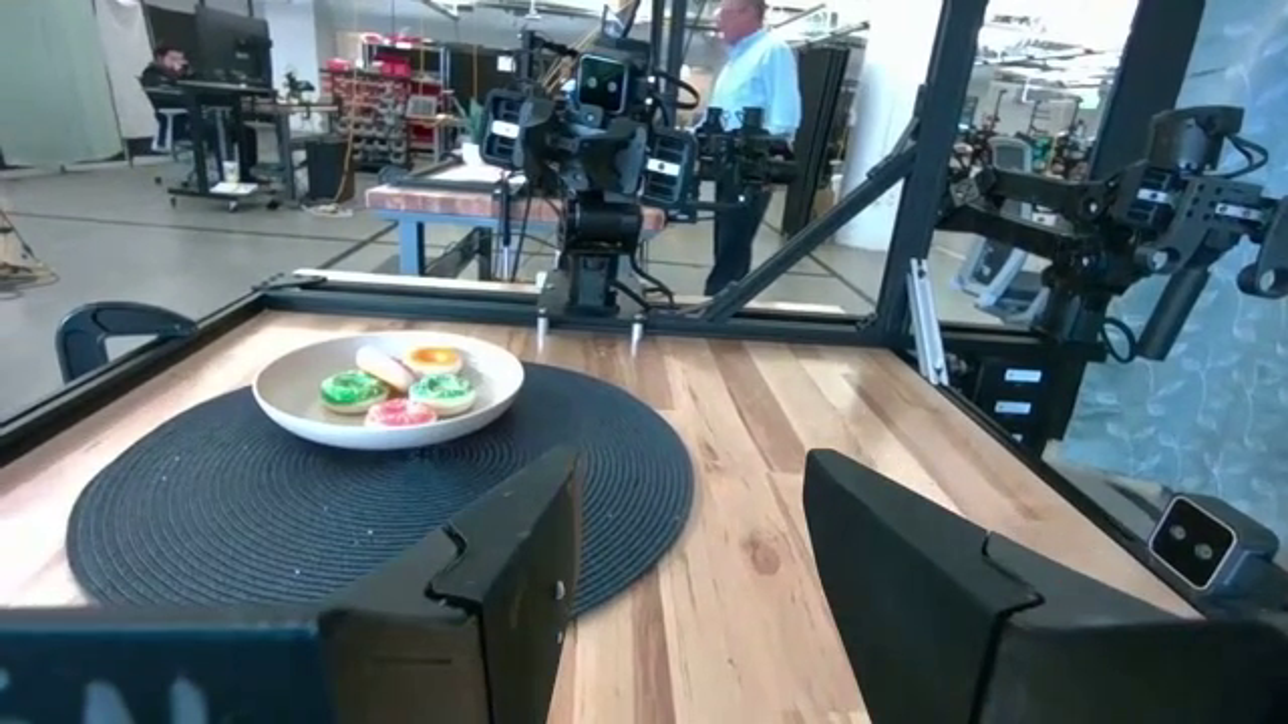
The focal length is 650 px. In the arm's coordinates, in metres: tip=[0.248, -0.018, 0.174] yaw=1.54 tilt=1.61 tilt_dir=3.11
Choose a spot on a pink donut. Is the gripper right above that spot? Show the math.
Pink donut: at (399, 413)
Where the gripper would land: below the picture
Offset right in the picture ~ -0.177 m
Offset up in the picture ~ 0.336 m
Picture right, in the arm's axes = (cos(yaw), sin(yaw)) = (cos(1.54), sin(1.54)) = (0.031, 1.000)
Picture up, in the arm's axes = (-sin(yaw), cos(yaw)) = (-1.000, 0.031)
Move = offset right * picture right + offset up * picture up = -0.177 * (0.031, 1.000) + 0.336 * (-1.000, 0.031) = (-0.341, -0.167) m
New position = tip + move = (0.248, -0.018) + (-0.341, -0.167) = (-0.093, -0.185) m
Distance to move = sqrt((-0.341)**2 + (-0.167)**2) = 0.380 m
Lined up (within 0.02 m)? 0.380 >= 0.02, so no
